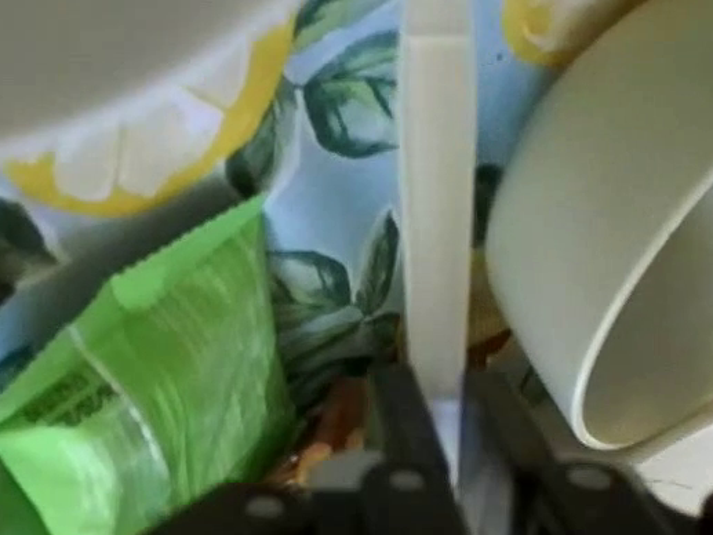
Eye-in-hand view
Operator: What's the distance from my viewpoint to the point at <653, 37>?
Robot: 26.5 centimeters.
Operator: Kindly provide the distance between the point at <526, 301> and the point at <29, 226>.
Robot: 13.8 centimeters.
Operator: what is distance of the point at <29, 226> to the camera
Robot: 19.8 centimeters.
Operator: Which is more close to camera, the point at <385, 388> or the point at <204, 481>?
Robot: The point at <385, 388>.
